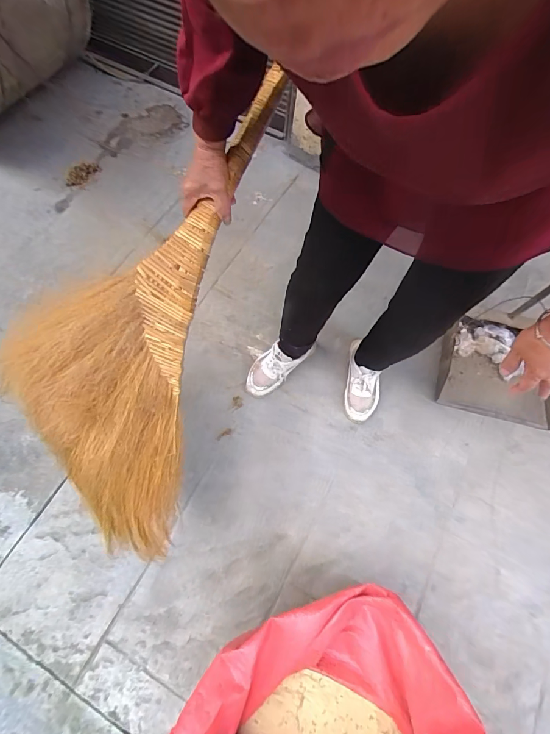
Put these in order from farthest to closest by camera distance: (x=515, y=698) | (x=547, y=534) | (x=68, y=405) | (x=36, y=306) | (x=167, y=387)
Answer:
1. (x=36, y=306)
2. (x=547, y=534)
3. (x=515, y=698)
4. (x=167, y=387)
5. (x=68, y=405)

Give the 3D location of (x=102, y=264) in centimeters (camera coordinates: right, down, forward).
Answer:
(-53.1, -31.6, 111.1)

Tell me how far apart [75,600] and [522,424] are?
1216 mm

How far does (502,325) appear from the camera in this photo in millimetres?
1062

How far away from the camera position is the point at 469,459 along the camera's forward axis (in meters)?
0.989

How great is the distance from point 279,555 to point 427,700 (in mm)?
411

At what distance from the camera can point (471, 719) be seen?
464 mm

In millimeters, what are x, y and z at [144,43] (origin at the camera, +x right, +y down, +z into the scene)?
(-487, -1207, 1339)

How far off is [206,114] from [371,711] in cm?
90.9

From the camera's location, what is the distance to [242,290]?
3.699 feet

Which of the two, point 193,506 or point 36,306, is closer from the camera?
point 193,506

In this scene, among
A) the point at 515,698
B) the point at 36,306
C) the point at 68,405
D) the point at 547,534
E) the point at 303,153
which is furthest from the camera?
the point at 303,153

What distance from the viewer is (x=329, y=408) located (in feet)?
3.330

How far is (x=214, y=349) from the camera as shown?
3.429 ft

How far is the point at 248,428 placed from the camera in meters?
0.973

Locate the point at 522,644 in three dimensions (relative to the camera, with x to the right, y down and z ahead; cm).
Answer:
(55.0, 61.6, 82.1)

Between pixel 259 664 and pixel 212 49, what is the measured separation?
84.2cm

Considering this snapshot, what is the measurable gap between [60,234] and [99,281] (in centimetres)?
27.4

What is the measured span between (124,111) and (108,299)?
1171 mm

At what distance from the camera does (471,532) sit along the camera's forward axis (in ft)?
3.031

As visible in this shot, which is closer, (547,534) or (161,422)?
(161,422)

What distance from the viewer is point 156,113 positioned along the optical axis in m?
1.358
